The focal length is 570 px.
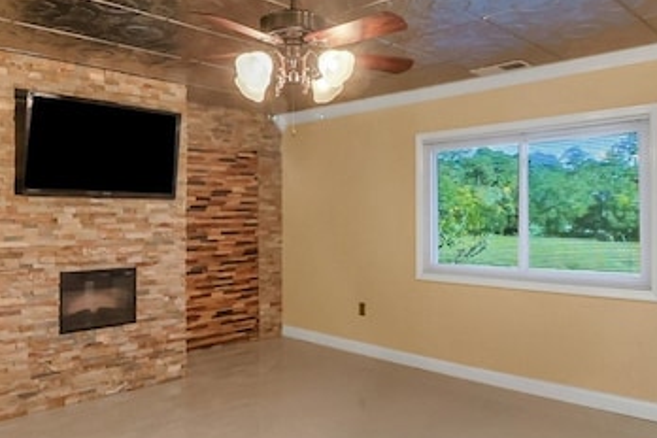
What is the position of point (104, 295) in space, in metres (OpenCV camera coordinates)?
(-1.72, 0.59, 4.38)

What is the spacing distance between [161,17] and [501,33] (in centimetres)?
206

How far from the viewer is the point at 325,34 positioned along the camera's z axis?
245cm

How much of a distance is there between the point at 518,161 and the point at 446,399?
1986 millimetres

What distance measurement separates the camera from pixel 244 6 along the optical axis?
3033mm

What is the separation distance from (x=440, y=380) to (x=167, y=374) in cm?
228

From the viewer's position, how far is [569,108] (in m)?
4.30

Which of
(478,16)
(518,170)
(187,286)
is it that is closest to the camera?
(478,16)

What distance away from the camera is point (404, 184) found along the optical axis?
5357 millimetres

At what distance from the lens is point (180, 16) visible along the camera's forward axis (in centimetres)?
320

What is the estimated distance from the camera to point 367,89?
5.15 m

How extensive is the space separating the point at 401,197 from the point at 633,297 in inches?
83.5

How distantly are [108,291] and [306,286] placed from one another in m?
2.34

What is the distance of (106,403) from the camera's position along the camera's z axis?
4230 mm

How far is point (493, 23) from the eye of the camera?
342 centimetres

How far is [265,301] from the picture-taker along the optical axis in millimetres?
6352

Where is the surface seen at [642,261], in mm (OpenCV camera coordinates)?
(2200, 298, 4067)

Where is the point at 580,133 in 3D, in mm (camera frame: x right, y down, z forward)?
(1894, -646, 4352)

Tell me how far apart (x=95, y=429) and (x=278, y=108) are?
12.0 feet

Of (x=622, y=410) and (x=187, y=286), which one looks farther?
(x=187, y=286)

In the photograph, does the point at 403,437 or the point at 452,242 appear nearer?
the point at 403,437

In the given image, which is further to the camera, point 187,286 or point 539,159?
point 187,286

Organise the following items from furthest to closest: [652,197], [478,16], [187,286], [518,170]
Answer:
[187,286], [518,170], [652,197], [478,16]
